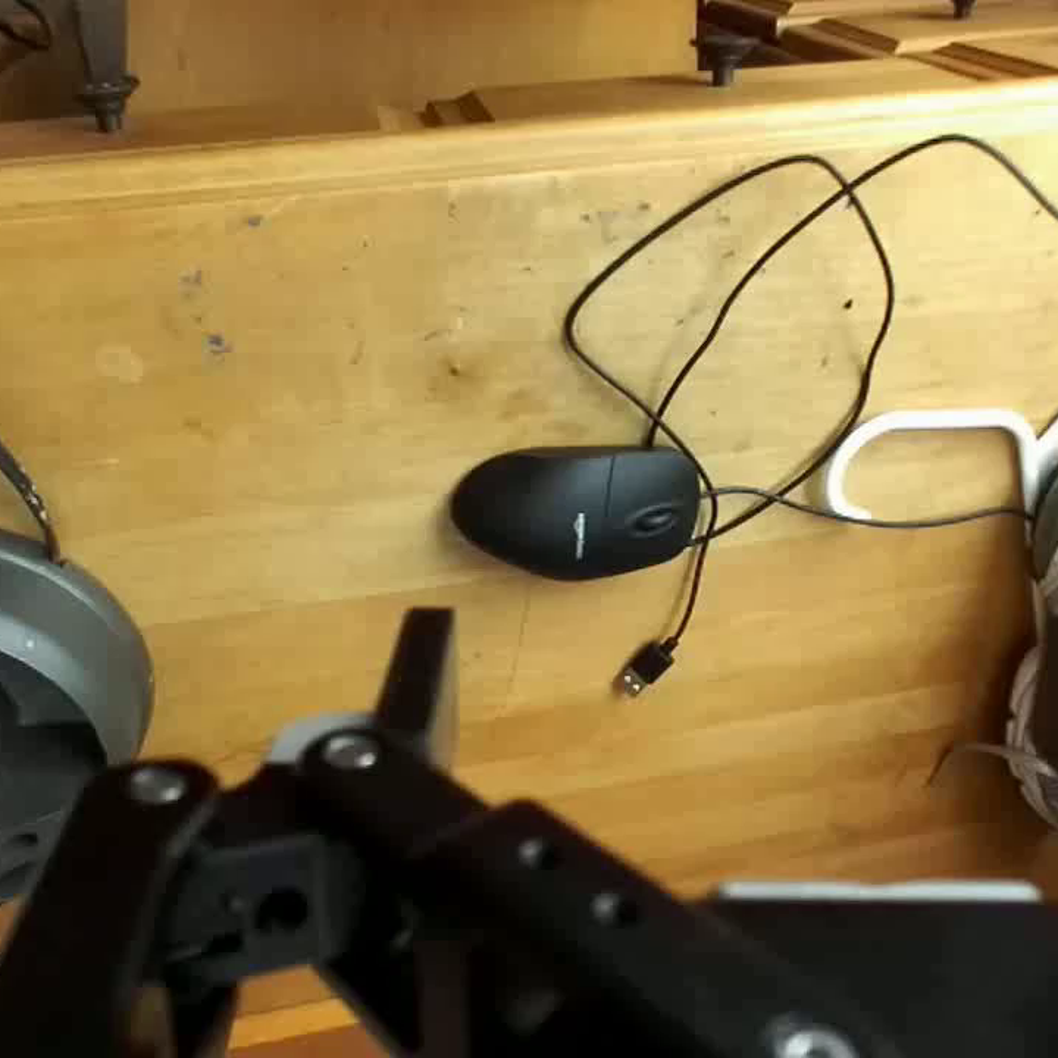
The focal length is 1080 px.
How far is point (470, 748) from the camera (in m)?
0.543
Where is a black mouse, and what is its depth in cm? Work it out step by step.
Position in the image: (579, 512)
Endpoints: (451, 513), (695, 513)
Size in the image = 695 - 451 = 244 px
Physical size ~ 10.4 cm
Depth = focal length * physical size / size in the image = 1080 * 10.4 / 244 = 46.0 cm
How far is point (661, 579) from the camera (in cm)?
51.2
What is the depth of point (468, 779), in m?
0.555
